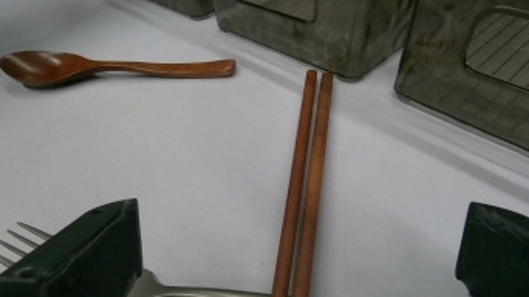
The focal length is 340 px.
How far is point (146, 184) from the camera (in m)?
0.183
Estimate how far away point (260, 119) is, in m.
0.209
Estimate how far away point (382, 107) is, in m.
0.207
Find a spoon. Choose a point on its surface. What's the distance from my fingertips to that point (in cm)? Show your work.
Where the fingertips would meet: at (290, 205), depth ≈ 11.2 cm
Spoon: at (39, 68), depth ≈ 25.4 cm
Forward = object depth − fingertip depth = 25.4 − 11.2 = 14.2 cm
Right of the fingertips ≈ -18.0 cm
Down from the fingertips ≈ -9.5 cm
Total distance = √(forward² + right² + down²) = √(14.2² + (-18.0)² + (-9.5)²) = 24.8 cm
